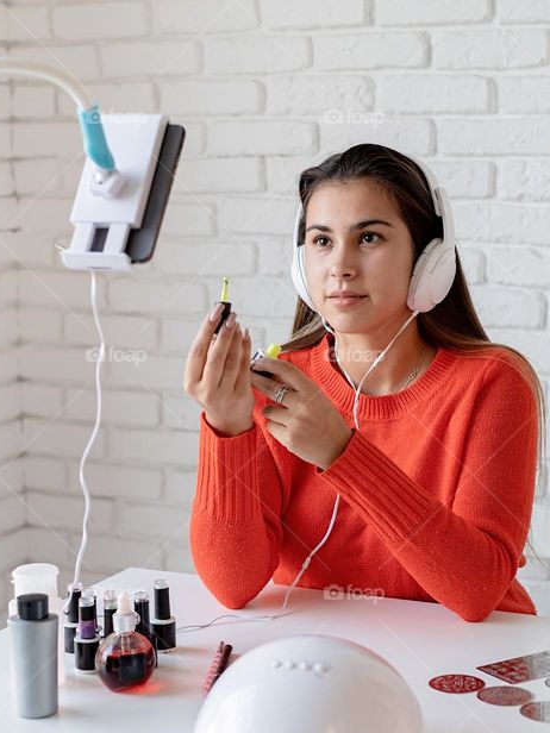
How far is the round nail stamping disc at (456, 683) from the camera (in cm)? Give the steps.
Endpoints: (428, 684), (485, 684)
True size ≈ 6.0 cm
Size in the image = 485 − 428 = 57 px
Focal length ≈ 1220 px
Depth = focal length × true size / size in the image = 1220 × 6.0 / 57 = 128.4 cm
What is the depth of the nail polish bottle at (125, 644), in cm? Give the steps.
Endpoints: (132, 595), (100, 680)
True size ≈ 9.4 cm
Size in the image = √((132 − 100)² + (680 − 595)²) = 91 px
Depth = focal length × true size / size in the image = 1220 × 9.4 / 91 = 126.0 cm
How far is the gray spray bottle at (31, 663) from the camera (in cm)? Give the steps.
Endpoints: (34, 593), (33, 719)
True size ≈ 12.5 cm
Size in the image = √((34 − 33)² + (719 − 593)²) = 126 px
Depth = focal length × true size / size in the image = 1220 × 12.5 / 126 = 121.0 cm
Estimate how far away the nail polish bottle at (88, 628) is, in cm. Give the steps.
Endpoints: (92, 595), (82, 671)
True size ≈ 8.5 cm
Size in the image = √((92 − 82)² + (671 − 595)²) = 77 px
Depth = focal length × true size / size in the image = 1220 × 8.5 / 77 = 134.7 cm
